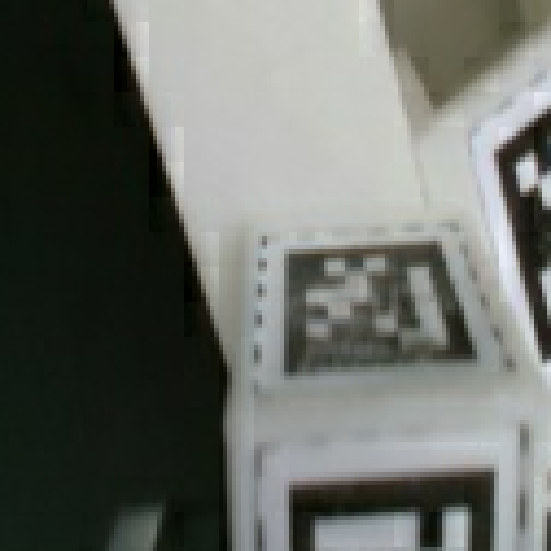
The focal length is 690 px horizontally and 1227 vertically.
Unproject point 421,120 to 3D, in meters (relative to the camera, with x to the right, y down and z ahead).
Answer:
(0.021, -0.013, 0.099)

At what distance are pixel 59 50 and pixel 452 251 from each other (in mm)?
139

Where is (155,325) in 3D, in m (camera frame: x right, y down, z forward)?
(-0.035, 0.008, 0.205)

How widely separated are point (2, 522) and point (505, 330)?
185 millimetres

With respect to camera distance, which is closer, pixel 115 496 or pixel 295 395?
pixel 295 395

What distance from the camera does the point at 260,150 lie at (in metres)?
0.10

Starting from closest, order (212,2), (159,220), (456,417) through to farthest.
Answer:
(456,417)
(212,2)
(159,220)

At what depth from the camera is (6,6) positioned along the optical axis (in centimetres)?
18.8

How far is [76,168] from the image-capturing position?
0.20 metres

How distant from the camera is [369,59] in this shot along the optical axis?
0.09 metres

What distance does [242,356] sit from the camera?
0.07 m

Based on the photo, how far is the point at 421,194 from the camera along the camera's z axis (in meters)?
0.10

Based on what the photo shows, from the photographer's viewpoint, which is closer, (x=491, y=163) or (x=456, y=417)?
(x=456, y=417)

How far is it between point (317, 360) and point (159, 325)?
0.14 metres

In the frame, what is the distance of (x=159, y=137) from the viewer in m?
0.10

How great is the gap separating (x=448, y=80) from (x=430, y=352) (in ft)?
0.42

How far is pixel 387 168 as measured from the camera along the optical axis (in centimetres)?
9.5

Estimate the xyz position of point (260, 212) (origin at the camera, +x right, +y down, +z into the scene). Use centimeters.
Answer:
(-0.2, -0.5, 9.6)

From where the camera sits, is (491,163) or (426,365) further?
(491,163)

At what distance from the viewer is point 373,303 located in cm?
7.5

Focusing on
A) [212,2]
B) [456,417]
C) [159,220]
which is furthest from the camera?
[159,220]
